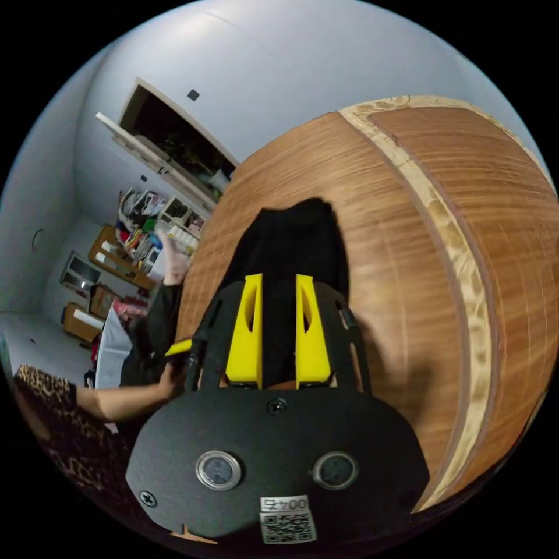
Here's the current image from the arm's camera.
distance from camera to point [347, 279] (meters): 0.233
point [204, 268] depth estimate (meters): 0.559
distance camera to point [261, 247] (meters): 0.332
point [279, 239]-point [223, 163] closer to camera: point [279, 239]
